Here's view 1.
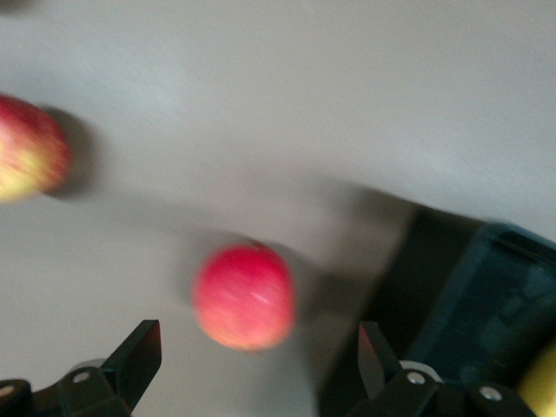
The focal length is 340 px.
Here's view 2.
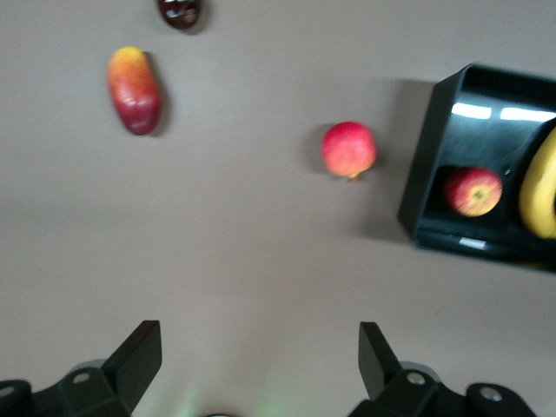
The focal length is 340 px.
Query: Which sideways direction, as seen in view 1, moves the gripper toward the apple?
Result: left
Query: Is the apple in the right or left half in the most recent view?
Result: right
